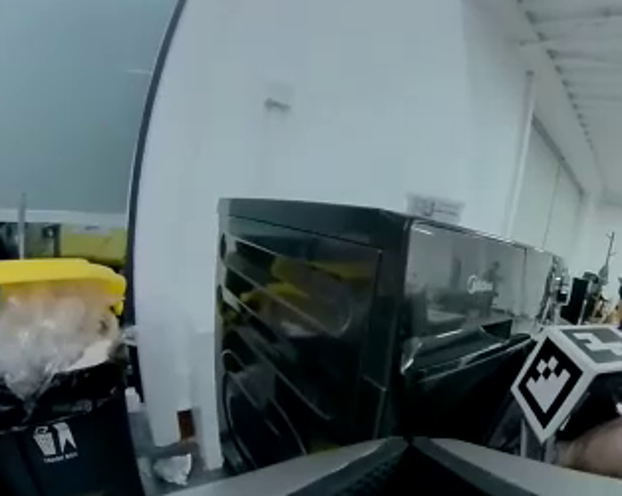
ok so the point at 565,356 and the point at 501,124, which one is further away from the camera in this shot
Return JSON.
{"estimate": "point at 501,124"}
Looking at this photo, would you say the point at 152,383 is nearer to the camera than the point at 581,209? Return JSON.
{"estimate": true}
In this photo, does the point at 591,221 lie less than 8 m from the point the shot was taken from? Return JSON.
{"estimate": true}
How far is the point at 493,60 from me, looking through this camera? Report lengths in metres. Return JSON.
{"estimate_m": 1.60}
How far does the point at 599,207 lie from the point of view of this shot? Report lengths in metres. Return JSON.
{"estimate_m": 3.45}
